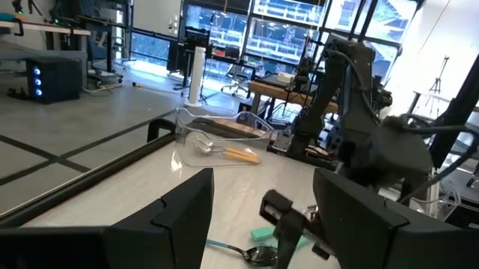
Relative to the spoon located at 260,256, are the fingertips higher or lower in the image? The fingertips are higher in the image.
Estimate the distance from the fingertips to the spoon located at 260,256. Close to 30.8 cm.
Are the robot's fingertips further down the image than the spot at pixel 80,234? No.
